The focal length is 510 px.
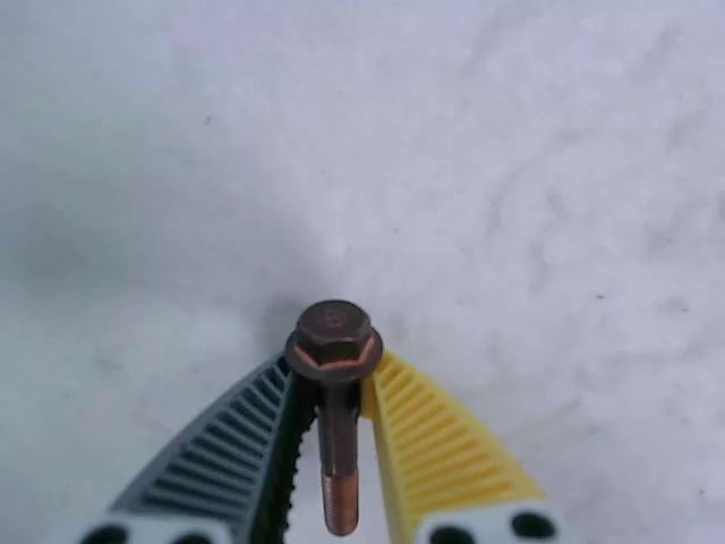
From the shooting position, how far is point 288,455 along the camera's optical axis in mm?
95

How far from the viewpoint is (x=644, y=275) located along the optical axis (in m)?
0.136

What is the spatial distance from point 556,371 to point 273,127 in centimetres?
10.3

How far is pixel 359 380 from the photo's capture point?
4.44 inches

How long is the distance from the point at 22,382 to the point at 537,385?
0.152 meters

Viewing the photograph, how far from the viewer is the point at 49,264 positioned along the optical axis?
13.6 centimetres

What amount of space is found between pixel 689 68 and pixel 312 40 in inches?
3.35

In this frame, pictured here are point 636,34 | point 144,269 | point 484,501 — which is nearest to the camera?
point 484,501

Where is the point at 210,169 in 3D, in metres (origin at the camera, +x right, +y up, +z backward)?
(-0.038, 0.026, -0.126)

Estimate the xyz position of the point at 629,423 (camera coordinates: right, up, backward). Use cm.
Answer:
(8.1, -4.5, -15.6)

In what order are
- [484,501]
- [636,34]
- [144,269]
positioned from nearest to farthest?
[484,501], [636,34], [144,269]

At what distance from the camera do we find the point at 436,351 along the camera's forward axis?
146 millimetres

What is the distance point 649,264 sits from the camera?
13.5 cm

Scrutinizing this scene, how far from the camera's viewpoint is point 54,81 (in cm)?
11.8

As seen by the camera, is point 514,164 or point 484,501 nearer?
point 484,501

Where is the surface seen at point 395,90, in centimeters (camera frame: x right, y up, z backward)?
(0.8, 4.2, -11.8)

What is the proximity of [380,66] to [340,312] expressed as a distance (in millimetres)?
56

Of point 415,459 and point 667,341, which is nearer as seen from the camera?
point 415,459

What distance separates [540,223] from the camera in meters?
0.130

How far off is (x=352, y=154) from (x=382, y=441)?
6.6 cm

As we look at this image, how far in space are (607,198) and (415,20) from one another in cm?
6.3

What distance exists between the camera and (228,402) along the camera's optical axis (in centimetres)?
10.1
